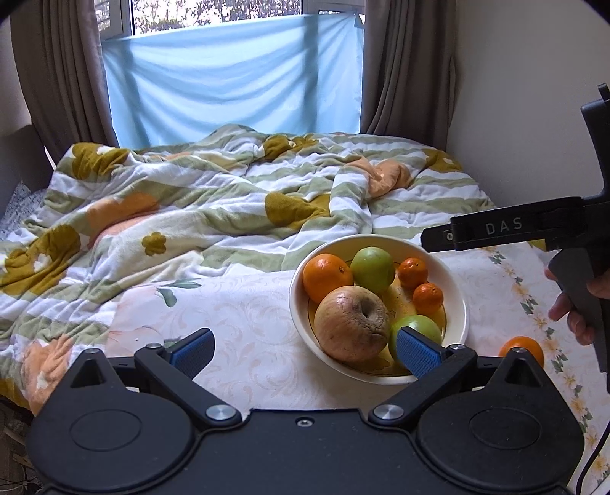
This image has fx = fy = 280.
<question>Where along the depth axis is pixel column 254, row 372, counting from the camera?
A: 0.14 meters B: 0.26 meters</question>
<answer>B</answer>
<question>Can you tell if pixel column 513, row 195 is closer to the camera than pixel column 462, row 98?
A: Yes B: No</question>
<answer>A</answer>
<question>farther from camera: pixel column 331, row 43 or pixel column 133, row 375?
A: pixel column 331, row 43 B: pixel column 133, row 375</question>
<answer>A</answer>
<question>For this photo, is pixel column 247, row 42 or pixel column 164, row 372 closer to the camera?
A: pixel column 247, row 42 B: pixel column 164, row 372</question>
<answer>B</answer>
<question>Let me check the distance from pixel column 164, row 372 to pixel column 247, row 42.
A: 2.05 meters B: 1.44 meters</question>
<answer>B</answer>
